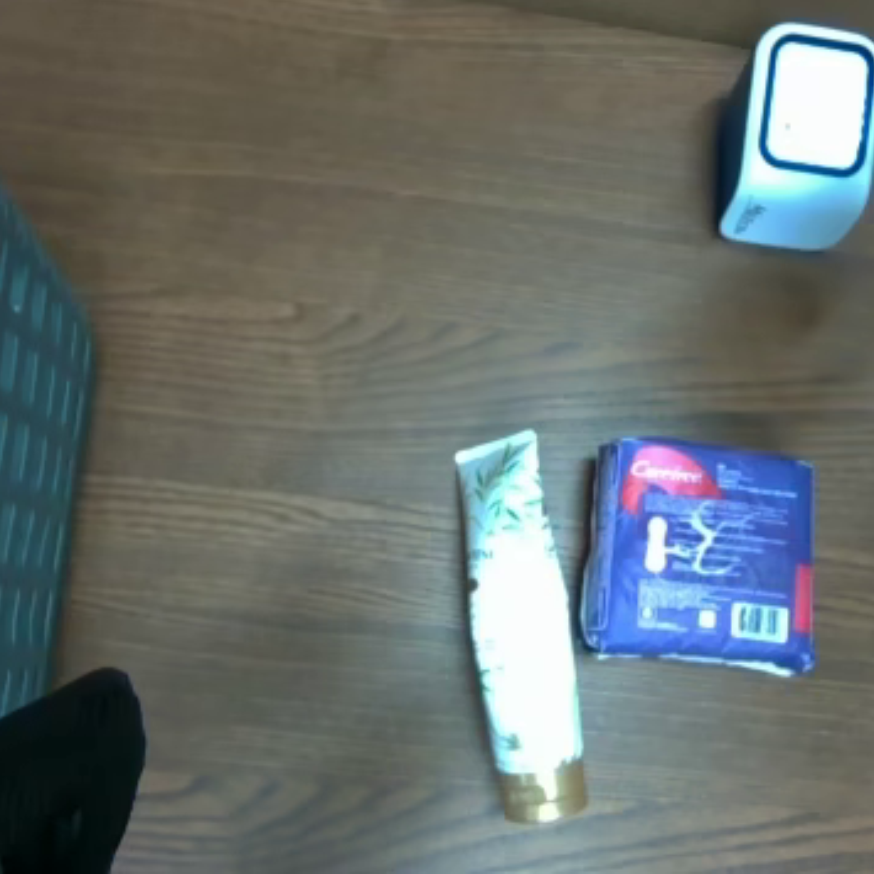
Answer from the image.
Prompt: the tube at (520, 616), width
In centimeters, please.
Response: It measures about 5.2 cm.

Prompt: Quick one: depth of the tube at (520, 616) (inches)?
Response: Maybe 17.3 in.

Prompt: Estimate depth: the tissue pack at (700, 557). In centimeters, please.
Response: That's 45.3 cm.

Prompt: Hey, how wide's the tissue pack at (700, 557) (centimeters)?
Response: roughly 12.8 cm

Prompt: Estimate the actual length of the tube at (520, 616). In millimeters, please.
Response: Maybe 209 mm.

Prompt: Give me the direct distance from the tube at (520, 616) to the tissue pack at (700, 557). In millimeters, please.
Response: About 106 mm apart.

